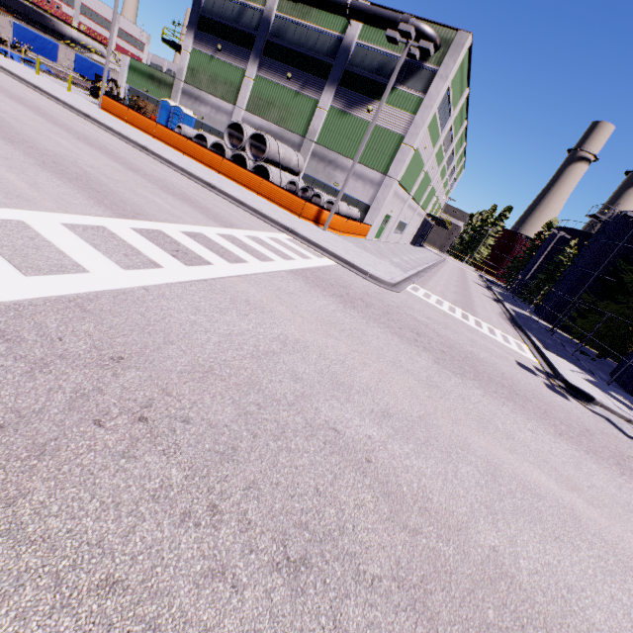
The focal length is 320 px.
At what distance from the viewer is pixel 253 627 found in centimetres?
213

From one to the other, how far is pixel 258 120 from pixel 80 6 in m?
73.1

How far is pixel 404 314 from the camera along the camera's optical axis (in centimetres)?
1113

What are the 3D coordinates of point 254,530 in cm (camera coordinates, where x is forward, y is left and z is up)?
(268, 52, -181)

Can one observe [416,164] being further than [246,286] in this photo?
Yes

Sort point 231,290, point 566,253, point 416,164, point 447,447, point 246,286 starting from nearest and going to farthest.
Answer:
1. point 447,447
2. point 231,290
3. point 246,286
4. point 416,164
5. point 566,253

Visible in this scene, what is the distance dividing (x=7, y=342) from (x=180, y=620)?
10.1ft

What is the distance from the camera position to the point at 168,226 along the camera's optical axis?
330 inches

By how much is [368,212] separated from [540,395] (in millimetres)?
20086

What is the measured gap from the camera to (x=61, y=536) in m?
2.11

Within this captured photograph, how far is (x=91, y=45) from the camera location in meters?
70.2

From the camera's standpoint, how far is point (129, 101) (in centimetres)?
3291

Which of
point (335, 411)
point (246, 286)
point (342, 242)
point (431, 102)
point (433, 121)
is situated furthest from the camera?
point (433, 121)

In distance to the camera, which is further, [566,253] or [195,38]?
[566,253]

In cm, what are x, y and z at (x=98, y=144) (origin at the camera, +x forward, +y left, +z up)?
(1369, 943, 742)

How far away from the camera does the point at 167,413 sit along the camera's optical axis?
10.9 feet

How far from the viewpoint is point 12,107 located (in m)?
12.8

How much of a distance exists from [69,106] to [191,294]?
22106mm

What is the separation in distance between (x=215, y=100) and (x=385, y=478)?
36.4 meters

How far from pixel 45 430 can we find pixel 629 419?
15668 mm

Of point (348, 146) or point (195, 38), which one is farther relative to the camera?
point (195, 38)

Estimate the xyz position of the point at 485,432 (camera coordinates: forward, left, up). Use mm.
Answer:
(6012, -3203, -2207)

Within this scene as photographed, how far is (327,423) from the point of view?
14.0 feet
